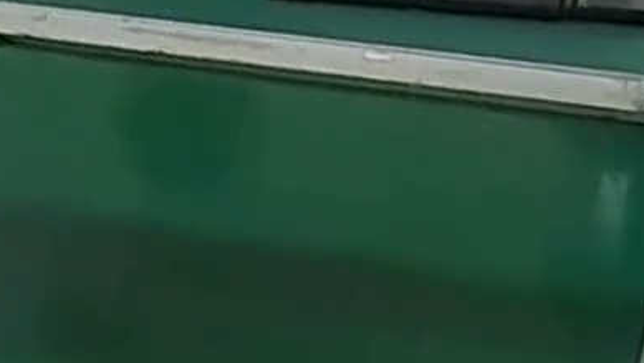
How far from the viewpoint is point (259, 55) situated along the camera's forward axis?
2.744 feet

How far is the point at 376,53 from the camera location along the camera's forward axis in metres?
0.835

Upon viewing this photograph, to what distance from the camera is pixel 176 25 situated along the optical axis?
0.851 meters

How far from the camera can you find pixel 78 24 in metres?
0.875

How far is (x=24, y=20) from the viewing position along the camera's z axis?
35.01 inches

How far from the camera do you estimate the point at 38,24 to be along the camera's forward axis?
88.1 centimetres

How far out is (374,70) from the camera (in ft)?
2.680
